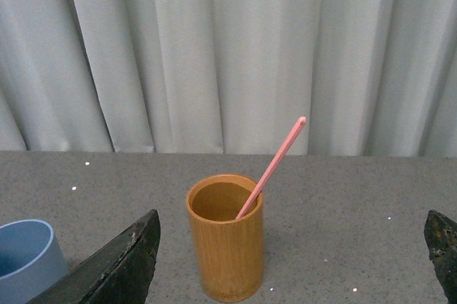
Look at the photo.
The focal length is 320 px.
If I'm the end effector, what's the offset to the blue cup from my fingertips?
0.219 m left / 0.174 m down / 0.126 m forward.
